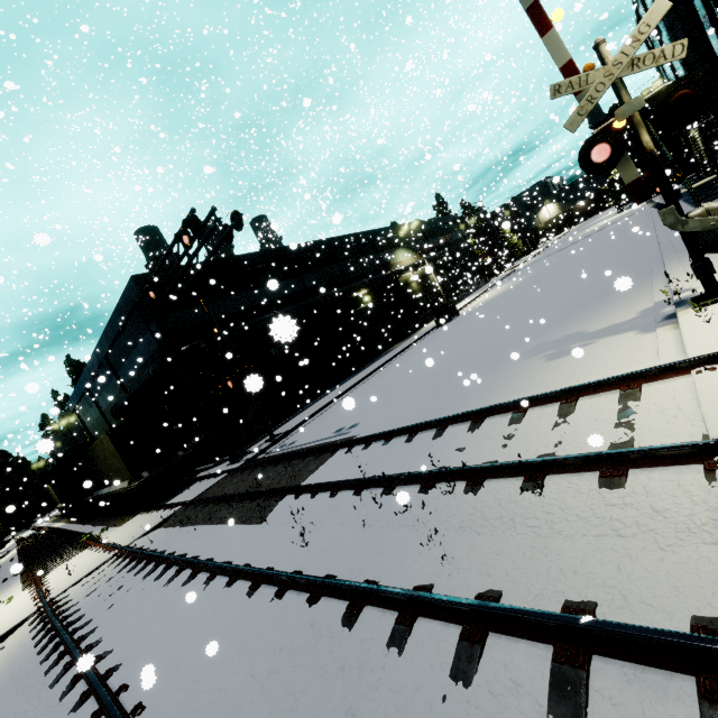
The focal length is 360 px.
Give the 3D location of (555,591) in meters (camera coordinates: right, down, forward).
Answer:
(1.64, 1.94, 2.99)

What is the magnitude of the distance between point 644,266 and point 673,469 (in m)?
13.2

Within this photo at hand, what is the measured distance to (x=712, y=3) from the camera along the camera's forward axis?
47.8ft

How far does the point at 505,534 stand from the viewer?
4035 mm

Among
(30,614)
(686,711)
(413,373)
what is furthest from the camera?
(413,373)

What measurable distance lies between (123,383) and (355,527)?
2693cm

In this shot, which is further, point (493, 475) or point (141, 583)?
point (141, 583)

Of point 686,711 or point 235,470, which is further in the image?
point 235,470

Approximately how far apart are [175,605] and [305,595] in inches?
136

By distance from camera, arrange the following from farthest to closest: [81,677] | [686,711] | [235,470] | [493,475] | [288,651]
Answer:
[235,470]
[81,677]
[493,475]
[288,651]
[686,711]

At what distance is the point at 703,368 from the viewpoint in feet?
15.6

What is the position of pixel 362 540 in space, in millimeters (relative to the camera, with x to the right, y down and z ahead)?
(59, 2707, 5363)

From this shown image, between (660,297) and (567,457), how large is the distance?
24.3ft

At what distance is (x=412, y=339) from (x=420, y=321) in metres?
7.03

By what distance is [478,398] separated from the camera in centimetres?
904

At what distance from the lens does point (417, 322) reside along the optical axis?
3594cm

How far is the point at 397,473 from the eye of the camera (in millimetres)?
6336

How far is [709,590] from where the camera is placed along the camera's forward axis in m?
2.46

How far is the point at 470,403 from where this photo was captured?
355 inches

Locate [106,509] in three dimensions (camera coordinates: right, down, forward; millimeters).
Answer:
(-17111, 10206, 24281)

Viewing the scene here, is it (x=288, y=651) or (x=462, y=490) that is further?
(x=462, y=490)

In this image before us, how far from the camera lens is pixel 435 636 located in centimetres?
318

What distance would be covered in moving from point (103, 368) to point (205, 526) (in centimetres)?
2387
